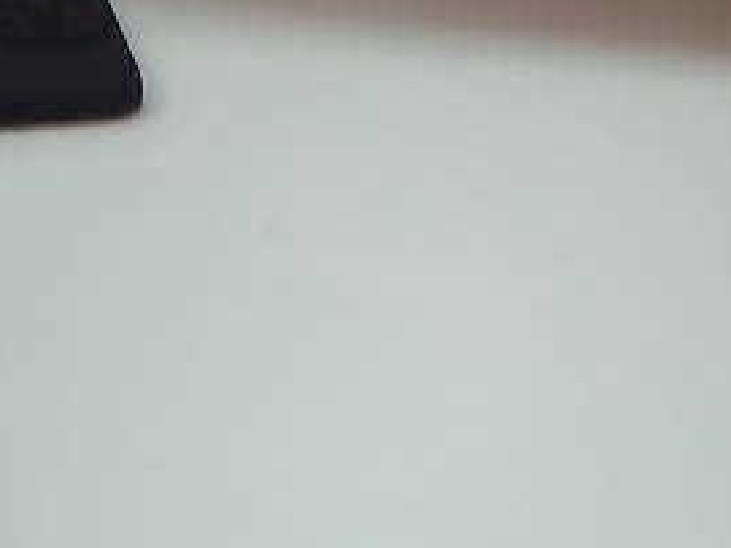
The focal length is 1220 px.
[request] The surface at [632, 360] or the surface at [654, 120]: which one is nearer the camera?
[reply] The surface at [632, 360] is closest.
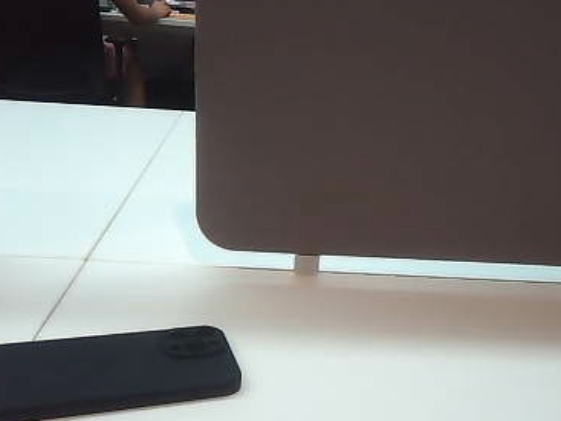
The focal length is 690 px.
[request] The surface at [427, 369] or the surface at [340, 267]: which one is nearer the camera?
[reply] The surface at [427, 369] is closest.
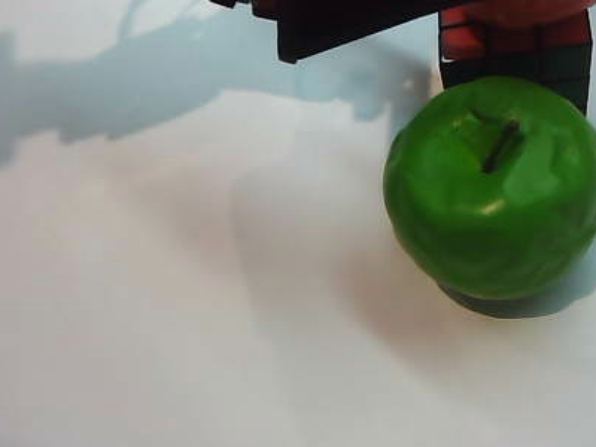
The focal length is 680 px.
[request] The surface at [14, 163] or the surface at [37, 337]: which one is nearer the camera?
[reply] The surface at [37, 337] is closest.
